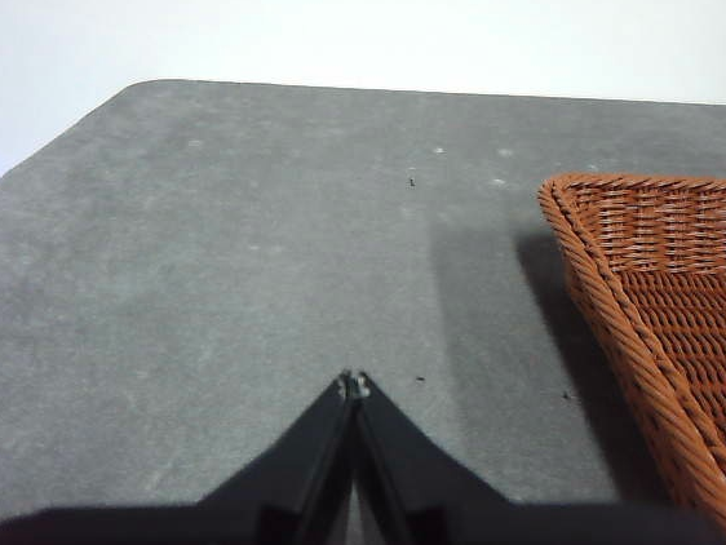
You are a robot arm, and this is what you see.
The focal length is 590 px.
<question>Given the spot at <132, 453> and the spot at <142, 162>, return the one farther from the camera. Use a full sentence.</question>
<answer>Checking the spot at <132, 453> against the spot at <142, 162>, the farther from the camera turns out to be the spot at <142, 162>.</answer>
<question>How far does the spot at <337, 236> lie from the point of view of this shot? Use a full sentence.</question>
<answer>Looking through the camera, the spot at <337, 236> is about 16.7 inches away.</answer>
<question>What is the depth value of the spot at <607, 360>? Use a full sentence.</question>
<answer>Measured from the camera, the spot at <607, 360> is 12.7 inches away.</answer>
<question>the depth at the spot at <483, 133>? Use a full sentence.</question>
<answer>The estimated depth of the spot at <483, 133> from the camera is 24.4 inches.</answer>
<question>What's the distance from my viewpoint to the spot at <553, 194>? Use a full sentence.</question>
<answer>The spot at <553, 194> lies at roughly 14.1 inches from the camera.</answer>
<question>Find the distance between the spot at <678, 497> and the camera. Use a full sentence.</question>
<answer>In this image, the depth of the spot at <678, 497> is roughly 9.0 inches.</answer>
